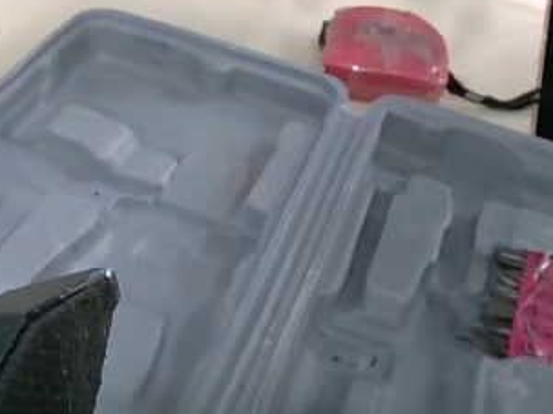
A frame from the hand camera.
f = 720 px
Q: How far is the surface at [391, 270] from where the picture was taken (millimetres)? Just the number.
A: 229
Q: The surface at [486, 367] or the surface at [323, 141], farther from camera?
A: surface at [323, 141]
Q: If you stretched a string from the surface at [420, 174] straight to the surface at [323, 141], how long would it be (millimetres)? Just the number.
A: 40
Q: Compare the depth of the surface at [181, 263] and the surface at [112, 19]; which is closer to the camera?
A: surface at [181, 263]
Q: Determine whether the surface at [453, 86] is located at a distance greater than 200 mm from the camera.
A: yep
